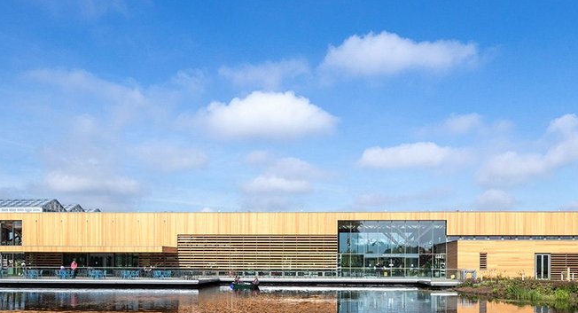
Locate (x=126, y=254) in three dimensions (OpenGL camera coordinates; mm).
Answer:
(-12632, -7663, -46484)

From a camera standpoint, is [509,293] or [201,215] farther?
[201,215]

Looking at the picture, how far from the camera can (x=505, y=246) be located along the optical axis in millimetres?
41430

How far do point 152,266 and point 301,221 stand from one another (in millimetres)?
12032

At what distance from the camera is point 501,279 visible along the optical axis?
37.2m

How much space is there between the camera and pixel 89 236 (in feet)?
153

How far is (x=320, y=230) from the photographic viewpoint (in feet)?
152

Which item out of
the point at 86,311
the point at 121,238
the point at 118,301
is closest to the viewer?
the point at 86,311

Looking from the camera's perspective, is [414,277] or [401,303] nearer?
[401,303]

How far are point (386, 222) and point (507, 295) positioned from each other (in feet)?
49.9

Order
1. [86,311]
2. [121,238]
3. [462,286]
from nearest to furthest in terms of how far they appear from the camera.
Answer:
[86,311], [462,286], [121,238]

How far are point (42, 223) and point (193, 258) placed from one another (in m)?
11.9

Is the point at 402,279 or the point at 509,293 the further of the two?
the point at 402,279

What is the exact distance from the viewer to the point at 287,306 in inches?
1014

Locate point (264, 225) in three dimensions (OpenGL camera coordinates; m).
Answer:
(-1.88, -5.47, -46.52)

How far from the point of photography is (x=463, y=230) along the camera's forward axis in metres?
45.7

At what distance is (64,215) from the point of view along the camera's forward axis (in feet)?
153

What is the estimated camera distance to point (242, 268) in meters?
45.8

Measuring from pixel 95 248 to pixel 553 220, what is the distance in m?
34.4

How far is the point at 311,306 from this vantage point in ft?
85.1

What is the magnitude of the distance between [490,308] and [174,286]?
19901 millimetres

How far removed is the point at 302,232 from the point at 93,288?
16.3m

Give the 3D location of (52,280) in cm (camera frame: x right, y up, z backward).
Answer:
(-1500, -795, -3802)
